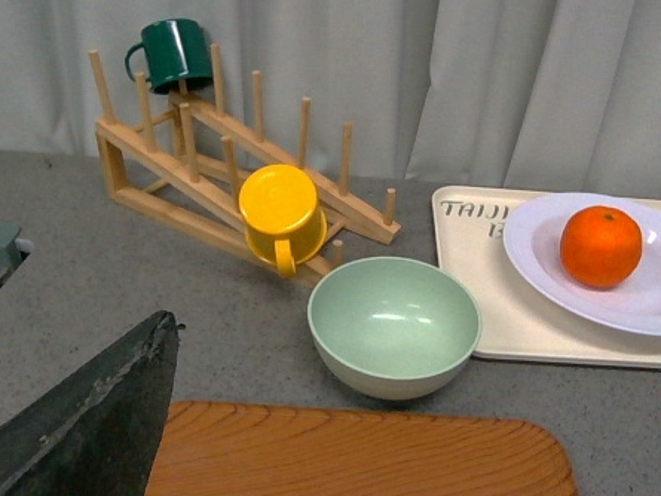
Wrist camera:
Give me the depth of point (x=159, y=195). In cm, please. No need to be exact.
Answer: Depth: 71 cm.
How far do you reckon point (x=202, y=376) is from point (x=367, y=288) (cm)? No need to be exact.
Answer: I'd say 16 cm.
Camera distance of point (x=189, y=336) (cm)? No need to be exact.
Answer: 52 cm or so.
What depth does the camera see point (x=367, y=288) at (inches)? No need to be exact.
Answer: Somewhere near 21 in.
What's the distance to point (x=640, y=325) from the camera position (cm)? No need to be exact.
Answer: 52 cm, roughly.
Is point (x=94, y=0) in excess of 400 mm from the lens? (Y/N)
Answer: Y
